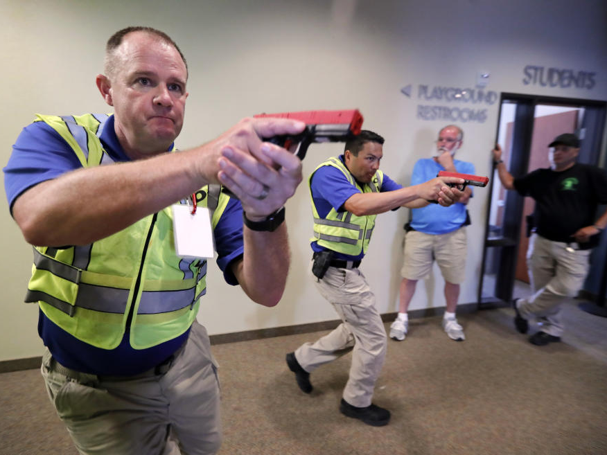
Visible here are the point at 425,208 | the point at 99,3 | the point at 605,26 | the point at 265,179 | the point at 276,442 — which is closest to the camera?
the point at 265,179

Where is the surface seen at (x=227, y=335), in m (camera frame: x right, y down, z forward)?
(-0.64, 0.92, 2.93)

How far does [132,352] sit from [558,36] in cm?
459

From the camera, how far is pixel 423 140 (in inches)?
126

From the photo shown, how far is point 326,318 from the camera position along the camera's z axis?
10.5ft

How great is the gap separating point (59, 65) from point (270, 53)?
1431 mm

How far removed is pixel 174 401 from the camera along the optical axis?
1081 mm

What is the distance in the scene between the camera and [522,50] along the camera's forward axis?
11.0 ft

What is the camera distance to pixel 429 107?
316 centimetres

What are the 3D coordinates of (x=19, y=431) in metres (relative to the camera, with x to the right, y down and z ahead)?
(-1.60, 1.15, 1.97)

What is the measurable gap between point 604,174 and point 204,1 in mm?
3410

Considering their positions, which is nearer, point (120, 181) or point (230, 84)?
point (120, 181)

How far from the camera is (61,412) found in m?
1.01

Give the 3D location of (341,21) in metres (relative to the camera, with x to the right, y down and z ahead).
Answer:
(0.31, -1.68, 2.80)

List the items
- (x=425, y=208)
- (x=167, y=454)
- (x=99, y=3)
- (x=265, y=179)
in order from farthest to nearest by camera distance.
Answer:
(x=425, y=208) > (x=99, y=3) > (x=167, y=454) > (x=265, y=179)

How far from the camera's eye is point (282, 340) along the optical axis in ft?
9.85

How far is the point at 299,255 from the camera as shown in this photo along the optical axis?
2.98 meters

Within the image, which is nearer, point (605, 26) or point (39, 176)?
point (39, 176)

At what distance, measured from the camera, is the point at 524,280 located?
4.66 meters

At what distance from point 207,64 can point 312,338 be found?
2372 millimetres

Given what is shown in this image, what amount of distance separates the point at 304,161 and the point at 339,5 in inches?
50.1

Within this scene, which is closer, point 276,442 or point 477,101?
point 276,442

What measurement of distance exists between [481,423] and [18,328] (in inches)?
125
